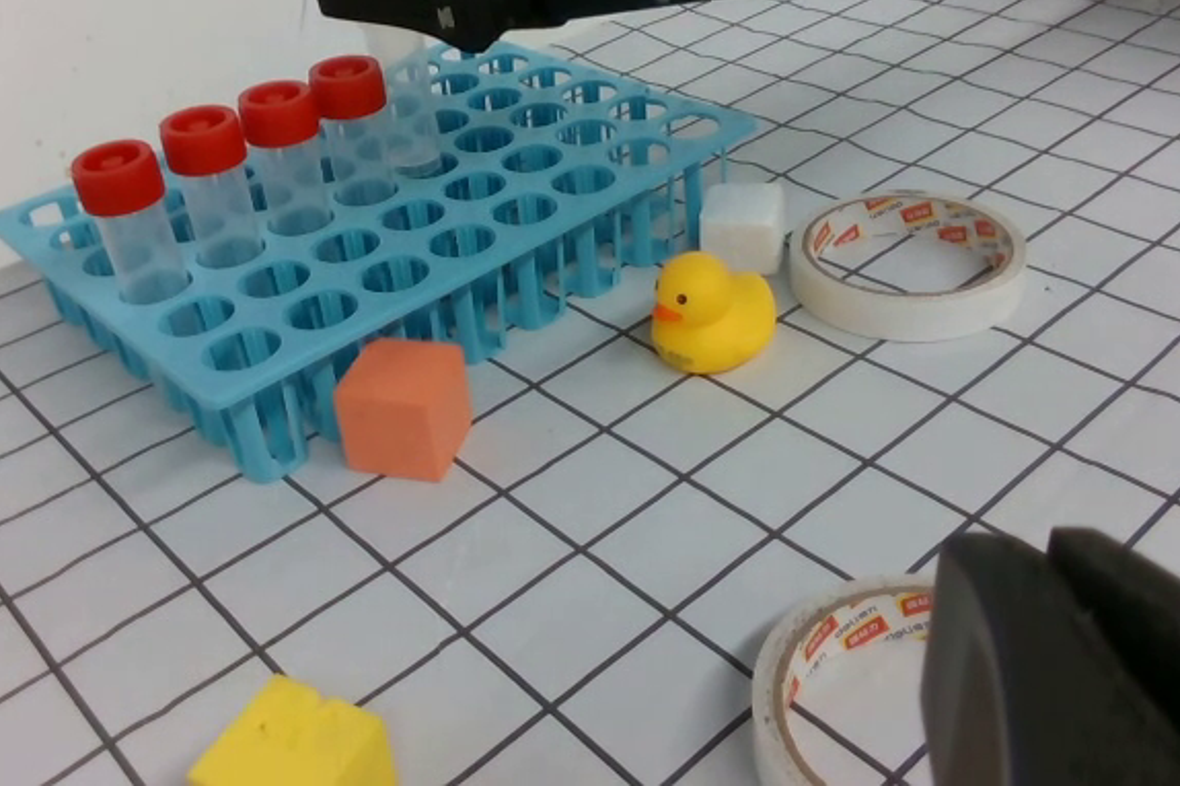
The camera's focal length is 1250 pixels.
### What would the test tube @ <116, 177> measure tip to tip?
Best guess, 6.3 centimetres.

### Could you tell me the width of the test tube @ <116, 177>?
Somewhere near 2.4 centimetres.

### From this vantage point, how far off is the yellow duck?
47.4 centimetres, roughly.

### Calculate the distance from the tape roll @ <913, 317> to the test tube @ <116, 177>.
Approximately 30.1 centimetres.

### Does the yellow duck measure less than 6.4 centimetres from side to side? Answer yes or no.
yes

